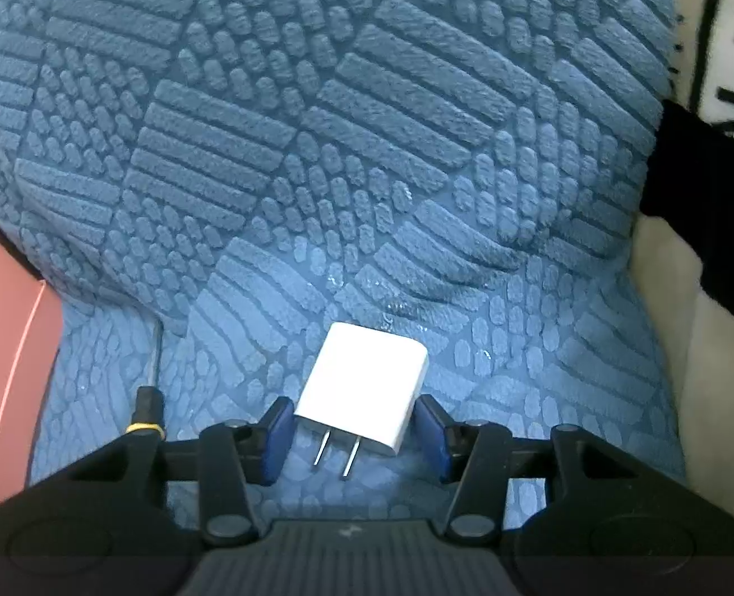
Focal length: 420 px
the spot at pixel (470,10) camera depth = 0.118 metres
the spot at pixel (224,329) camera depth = 0.192 metres
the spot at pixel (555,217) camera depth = 0.174 metres
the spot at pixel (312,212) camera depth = 0.180 metres
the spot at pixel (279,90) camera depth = 0.143 metres
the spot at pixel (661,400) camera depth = 0.148 metres
